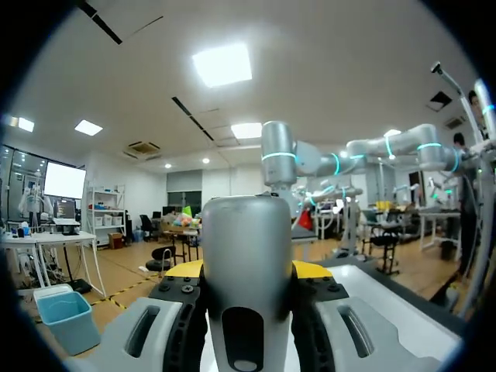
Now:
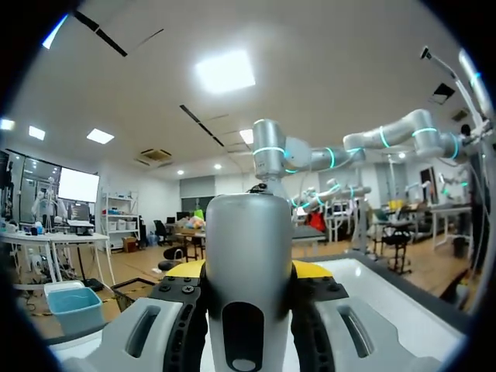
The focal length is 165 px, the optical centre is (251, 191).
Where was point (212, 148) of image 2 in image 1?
[202, 142]
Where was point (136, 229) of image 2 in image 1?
[122, 225]
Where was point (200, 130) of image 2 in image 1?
[191, 124]
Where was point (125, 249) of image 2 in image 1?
[112, 246]
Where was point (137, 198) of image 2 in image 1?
[123, 192]
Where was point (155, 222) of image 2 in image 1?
[141, 216]
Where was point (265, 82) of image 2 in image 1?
[263, 78]
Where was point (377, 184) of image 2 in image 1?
[365, 183]
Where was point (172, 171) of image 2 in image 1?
[159, 165]
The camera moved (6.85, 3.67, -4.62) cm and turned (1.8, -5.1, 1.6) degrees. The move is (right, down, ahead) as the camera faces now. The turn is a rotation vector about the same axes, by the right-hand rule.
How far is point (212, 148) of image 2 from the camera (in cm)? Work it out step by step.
In image 1: (202, 142)
Lens distortion: small
Without the rotation = (202, 142) rotated by (-1.8, 5.1, -1.6) degrees = (217, 150)
Shift in x = 217 − 212 = 5 px, too small to triangulate
Depth ≈ 378.9 cm
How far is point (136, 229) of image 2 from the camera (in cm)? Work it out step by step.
In image 1: (122, 225)
Lens distortion: too large to triangulate
Depth ≈ 379.9 cm
